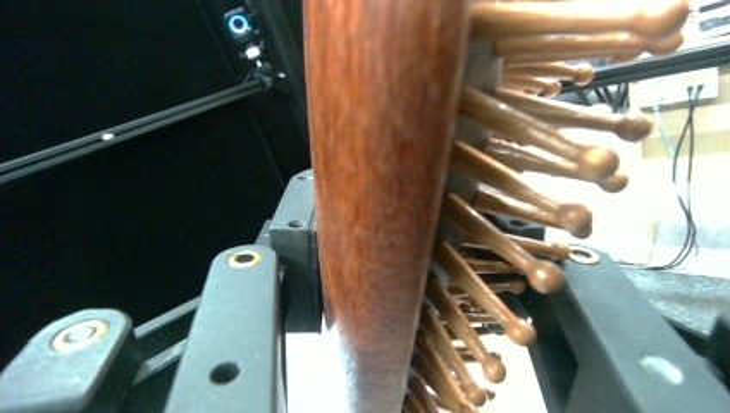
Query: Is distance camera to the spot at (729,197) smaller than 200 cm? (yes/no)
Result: Yes
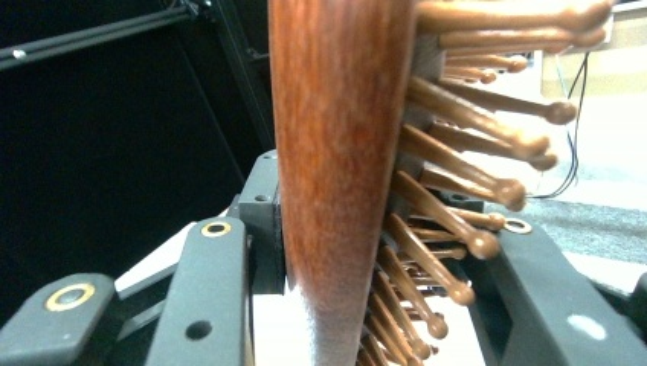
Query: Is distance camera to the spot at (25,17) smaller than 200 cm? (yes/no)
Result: Yes
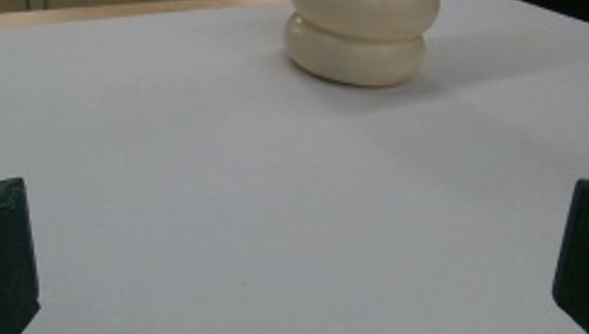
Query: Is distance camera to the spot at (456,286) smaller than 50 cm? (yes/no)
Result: Yes
